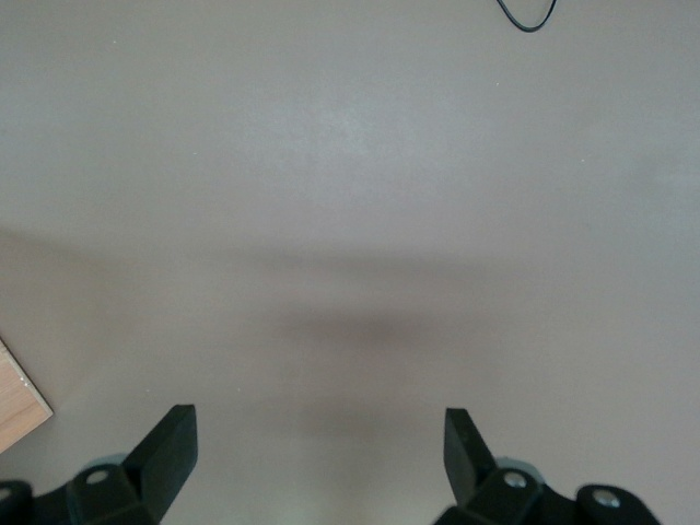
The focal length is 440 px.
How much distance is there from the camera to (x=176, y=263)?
0.576 meters

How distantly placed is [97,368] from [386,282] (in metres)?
0.416

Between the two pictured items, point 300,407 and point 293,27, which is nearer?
point 293,27

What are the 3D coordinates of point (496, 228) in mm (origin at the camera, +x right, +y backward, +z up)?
(183, -570, 41)

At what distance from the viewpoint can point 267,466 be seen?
63.3 centimetres

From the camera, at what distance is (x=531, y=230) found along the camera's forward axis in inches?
22.48

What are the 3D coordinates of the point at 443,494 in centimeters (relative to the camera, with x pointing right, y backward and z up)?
(13.6, -68.3, -36.9)

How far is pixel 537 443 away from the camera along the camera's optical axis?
63.3cm

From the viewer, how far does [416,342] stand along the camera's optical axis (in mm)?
603

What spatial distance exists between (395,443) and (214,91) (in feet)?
1.753

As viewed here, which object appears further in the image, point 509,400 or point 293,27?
point 509,400

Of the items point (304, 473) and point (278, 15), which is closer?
point (278, 15)

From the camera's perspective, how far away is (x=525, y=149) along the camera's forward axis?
0.551m

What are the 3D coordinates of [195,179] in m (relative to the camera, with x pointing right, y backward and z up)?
(-0.206, -0.555, 0.101)

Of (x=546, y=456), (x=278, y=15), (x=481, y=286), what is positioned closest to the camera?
(x=278, y=15)

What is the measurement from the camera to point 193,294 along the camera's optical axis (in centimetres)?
58.4

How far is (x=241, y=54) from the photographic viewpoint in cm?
52.9

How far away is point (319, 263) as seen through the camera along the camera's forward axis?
0.578 m

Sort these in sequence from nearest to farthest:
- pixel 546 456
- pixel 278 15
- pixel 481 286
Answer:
pixel 278 15 < pixel 481 286 < pixel 546 456

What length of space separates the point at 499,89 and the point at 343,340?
1.252ft

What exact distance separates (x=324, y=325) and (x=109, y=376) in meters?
0.307

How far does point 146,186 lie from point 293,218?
0.191 metres

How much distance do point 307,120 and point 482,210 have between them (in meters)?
0.251
